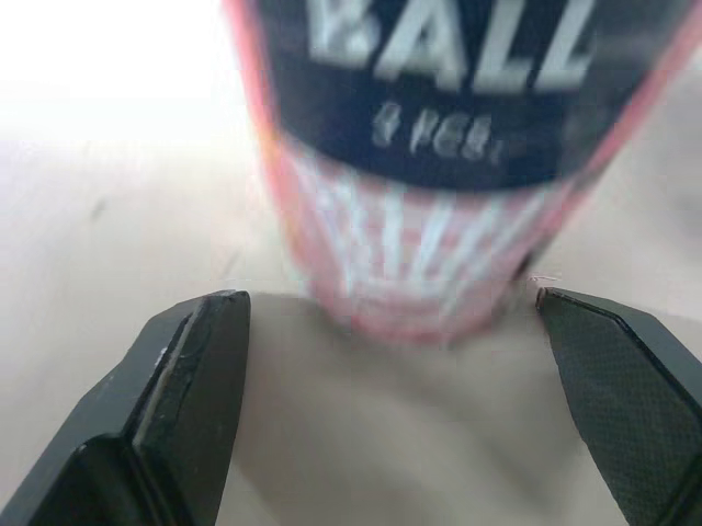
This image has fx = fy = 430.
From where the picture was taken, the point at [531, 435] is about 84 mm away.
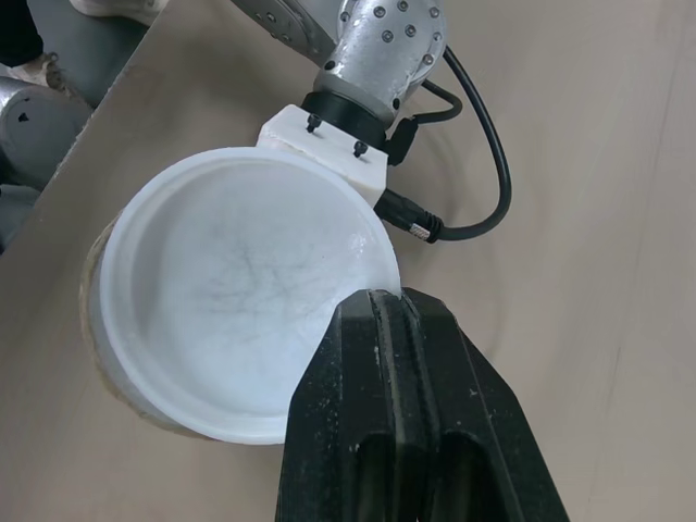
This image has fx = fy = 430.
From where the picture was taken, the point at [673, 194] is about 347 mm away.
